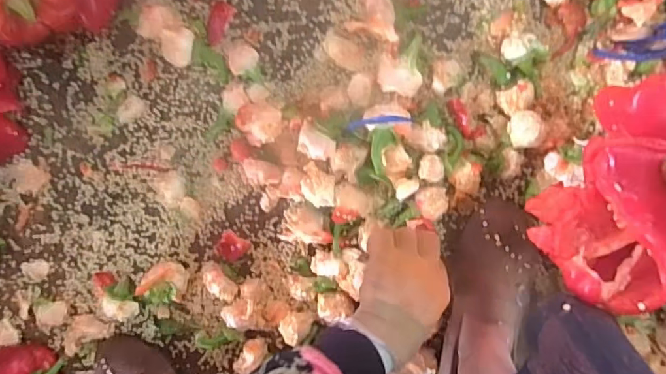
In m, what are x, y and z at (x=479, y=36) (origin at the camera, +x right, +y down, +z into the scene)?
(0.157, -0.161, 0.523)

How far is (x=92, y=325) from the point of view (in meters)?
0.58

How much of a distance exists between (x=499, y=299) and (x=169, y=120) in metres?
0.41

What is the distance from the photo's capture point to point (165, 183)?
1.843ft

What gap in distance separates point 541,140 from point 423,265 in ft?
0.57

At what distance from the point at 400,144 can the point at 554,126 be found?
0.16 metres

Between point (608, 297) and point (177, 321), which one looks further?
point (177, 321)

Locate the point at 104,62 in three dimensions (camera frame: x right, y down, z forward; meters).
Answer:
(-0.262, -0.142, 0.562)

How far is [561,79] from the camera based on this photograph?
0.51 m

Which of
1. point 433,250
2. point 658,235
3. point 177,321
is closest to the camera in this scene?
point 658,235

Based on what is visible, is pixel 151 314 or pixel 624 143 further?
pixel 151 314

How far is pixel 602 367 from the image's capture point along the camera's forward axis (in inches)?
10.35

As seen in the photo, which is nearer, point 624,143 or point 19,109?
point 624,143

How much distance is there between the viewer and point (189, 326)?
0.59 metres

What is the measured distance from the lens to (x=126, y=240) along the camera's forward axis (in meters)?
0.58

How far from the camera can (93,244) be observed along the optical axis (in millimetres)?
584

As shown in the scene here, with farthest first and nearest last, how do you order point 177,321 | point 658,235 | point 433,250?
point 177,321, point 433,250, point 658,235

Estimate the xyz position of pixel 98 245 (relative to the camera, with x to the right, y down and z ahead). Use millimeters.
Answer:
(-284, 72, 584)

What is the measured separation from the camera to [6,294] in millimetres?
595

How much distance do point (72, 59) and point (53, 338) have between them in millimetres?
339

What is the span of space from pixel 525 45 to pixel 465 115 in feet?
0.29

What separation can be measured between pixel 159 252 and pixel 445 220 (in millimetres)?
341

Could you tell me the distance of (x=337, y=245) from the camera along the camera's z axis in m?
0.53
